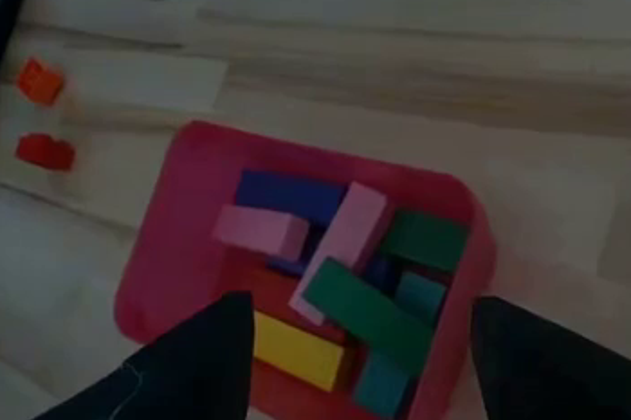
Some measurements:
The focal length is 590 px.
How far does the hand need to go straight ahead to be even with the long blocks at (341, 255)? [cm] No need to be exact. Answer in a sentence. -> The forward distance from the fingertips along the tool axis to the long blocks at (341, 255) is 18 cm.
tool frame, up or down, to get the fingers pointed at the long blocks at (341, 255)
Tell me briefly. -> The gripper should go down.
